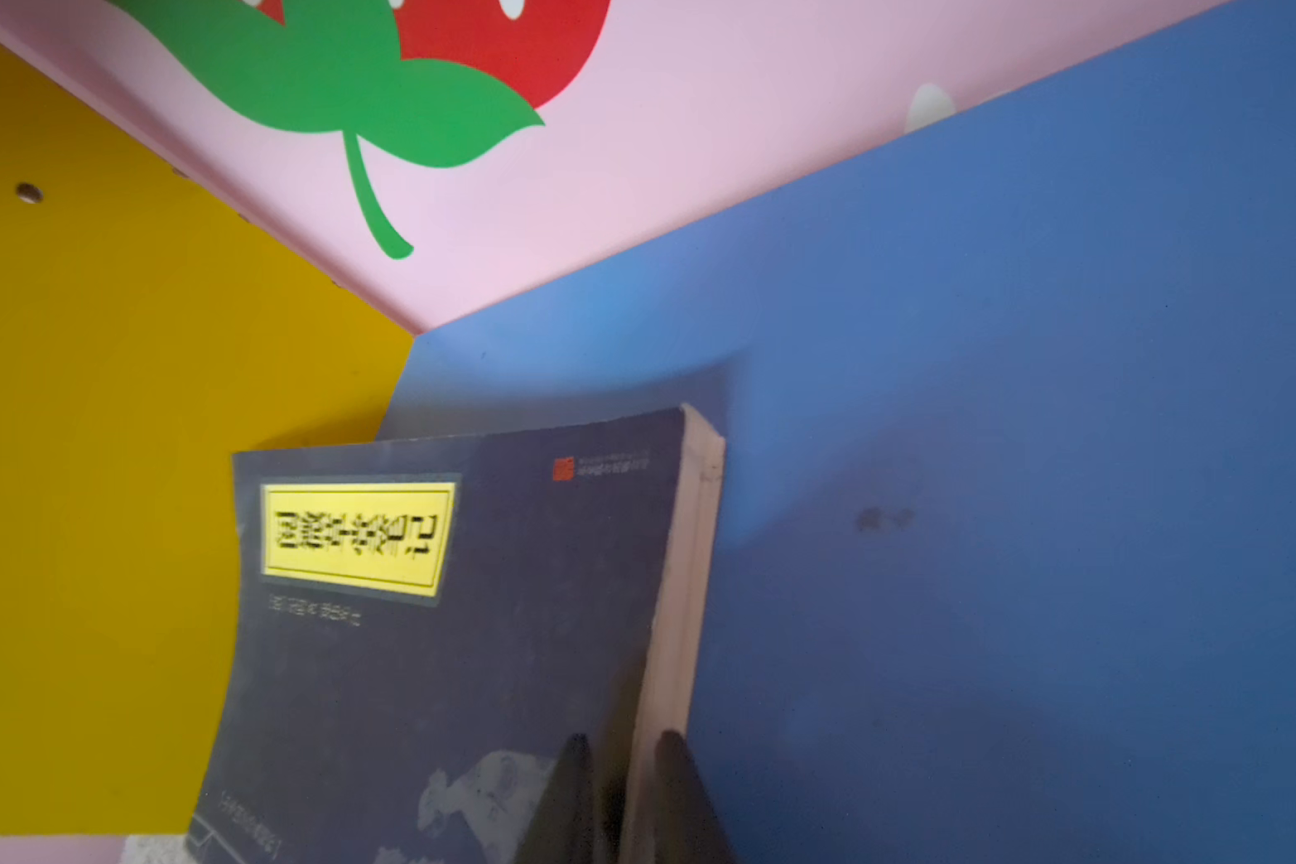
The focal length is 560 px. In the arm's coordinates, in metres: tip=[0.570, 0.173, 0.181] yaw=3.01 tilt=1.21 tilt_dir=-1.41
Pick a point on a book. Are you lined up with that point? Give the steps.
Book: at (469, 577)
Going straight down, the gripper lands at: (624, 769)
Error right in the picture ≈ -0.039 m
Error up in the picture ≈ 0.041 m
Picture right, in the arm's axes = (cos(yaw), sin(yaw)) = (cos(3.01), sin(3.01)) = (-0.991, 0.131)
Picture up, in the arm's axes = (-sin(yaw), cos(yaw)) = (-0.131, -0.991)
Move = error right * picture right + error up * picture up = -0.039 * (-0.991, 0.131) + 0.041 * (-0.131, -0.991) = (0.033, -0.046) m
New position = tip + move = (0.570, 0.173) + (0.033, -0.046) = (0.603, 0.127) m
Length of the move = sqrt(0.033^2 + (-0.046)^2) = 0.057 m
Lined up (within 0.02 m)? 0.057 >= 0.02, so no
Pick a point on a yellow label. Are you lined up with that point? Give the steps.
Yellow label: at (364, 536)
Going straight down, the gripper lands at: (624, 769)
Error right in the picture ≈ -0.083 m
Error up in the picture ≈ 0.063 m
Picture right, in the arm's axes = (cos(yaw), sin(yaw)) = (cos(3.01), sin(3.01)) = (-0.991, 0.131)
Picture up, in the arm's axes = (-sin(yaw), cos(yaw)) = (-0.131, -0.991)
Move = error right * picture right + error up * picture up = -0.083 * (-0.991, 0.131) + 0.063 * (-0.131, -0.991) = (0.074, -0.073) m
New position = tip + move = (0.570, 0.173) + (0.074, -0.073) = (0.644, 0.100) m
Length of the move = sqrt(0.074^2 + (-0.073)^2) = 0.104 m
Lined up (within 0.02 m)? 0.104 >= 0.02, so no
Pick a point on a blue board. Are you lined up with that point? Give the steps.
Blue board: at (1049, 353)
Going straight down, the gripper lands at: (624, 769)
Error right in the picture ≈ 0.083 m
Error up in the picture ≈ 0.056 m
Picture right, in the arm's axes = (cos(yaw), sin(yaw)) = (cos(3.01), sin(3.01)) = (-0.991, 0.131)
Picture up, in the arm's axes = (-sin(yaw), cos(yaw)) = (-0.131, -0.991)
Move = error right * picture right + error up * picture up = 0.083 * (-0.991, 0.131) + 0.056 * (-0.131, -0.991) = (-0.090, -0.045) m
New position = tip + move = (0.570, 0.173) + (-0.090, -0.045) = (0.480, 0.128) m
Length of the move = sqrt((-0.090)^2 + (-0.045)^2) = 0.101 m
Lined up (within 0.02 m)? 0.101 >= 0.02, so no
